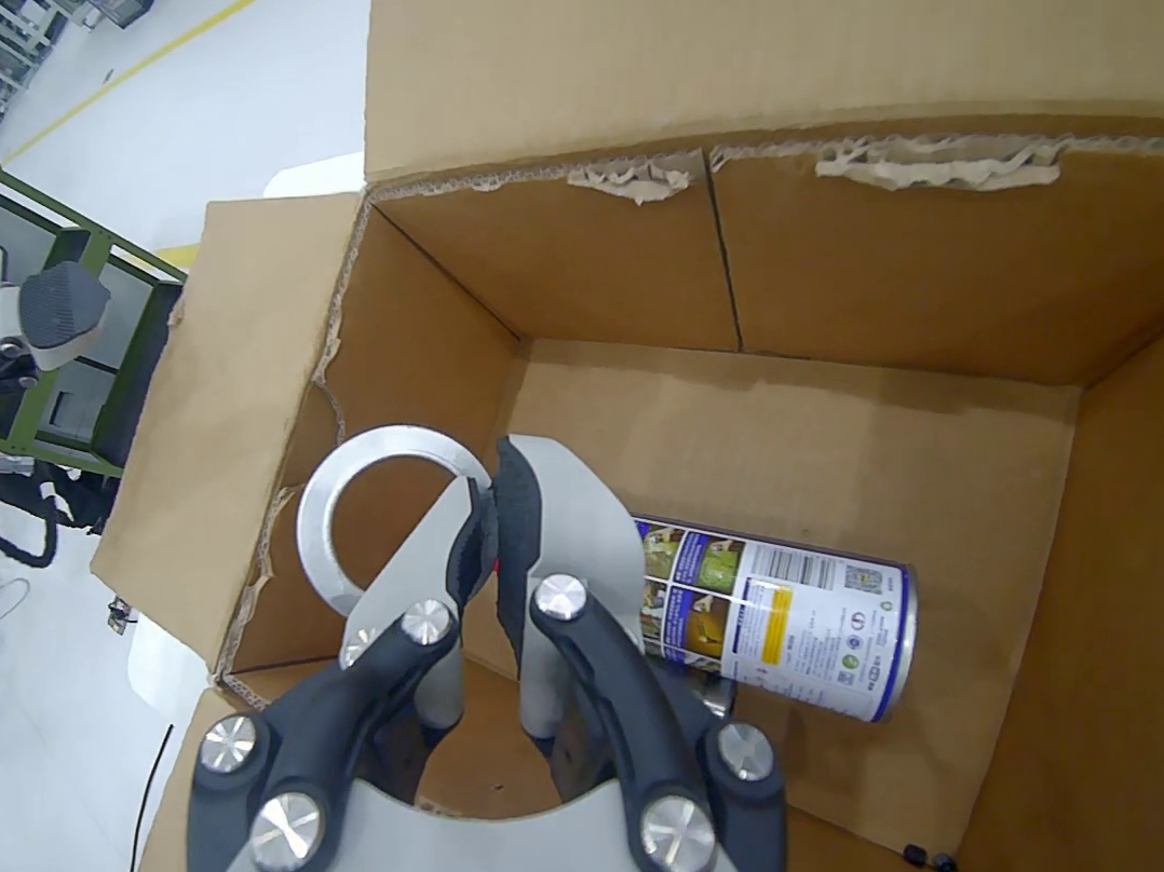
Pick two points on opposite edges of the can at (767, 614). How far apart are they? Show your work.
True span ≈ 6.0 cm
Edges: (754, 685), (782, 542)
Apparent span = √((782 − 754)² + (685 − 542)²) = 146 px
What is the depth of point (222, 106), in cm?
214.0
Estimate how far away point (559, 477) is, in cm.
10.8
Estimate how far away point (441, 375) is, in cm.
29.1
